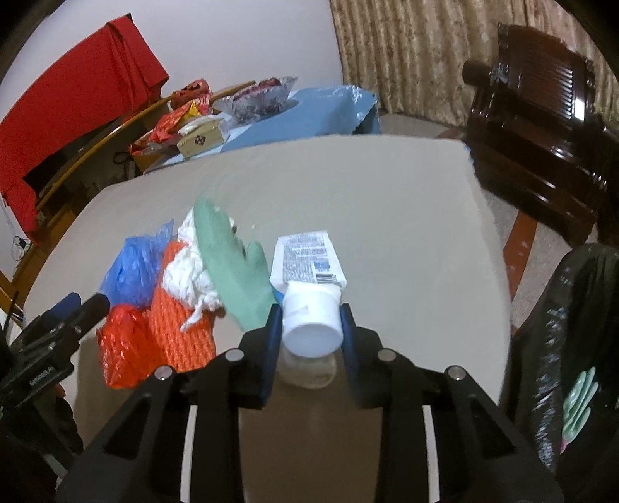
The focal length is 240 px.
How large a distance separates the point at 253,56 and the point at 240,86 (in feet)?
1.888

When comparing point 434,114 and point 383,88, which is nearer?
point 434,114

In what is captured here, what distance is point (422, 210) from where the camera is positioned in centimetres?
21.8

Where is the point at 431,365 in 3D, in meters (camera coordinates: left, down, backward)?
(-0.078, 0.072, -0.126)

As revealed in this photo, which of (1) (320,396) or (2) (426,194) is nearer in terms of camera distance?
(1) (320,396)

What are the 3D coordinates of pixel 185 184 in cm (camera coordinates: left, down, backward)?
(23.9, -13.3, -39.4)

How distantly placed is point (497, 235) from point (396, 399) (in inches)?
8.99

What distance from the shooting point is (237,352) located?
3.01 inches

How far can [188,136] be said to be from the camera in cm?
47.1

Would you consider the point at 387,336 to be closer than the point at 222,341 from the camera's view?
Yes

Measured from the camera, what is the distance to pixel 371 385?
64 mm

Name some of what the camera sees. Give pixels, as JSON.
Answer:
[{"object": "bench", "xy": [535, 142]}]

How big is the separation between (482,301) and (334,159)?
26.0cm

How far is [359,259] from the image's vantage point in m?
0.195

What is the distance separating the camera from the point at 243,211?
0.278m

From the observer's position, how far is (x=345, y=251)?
8.03 inches

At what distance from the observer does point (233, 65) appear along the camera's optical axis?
1.267m

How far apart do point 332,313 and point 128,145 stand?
1658 millimetres
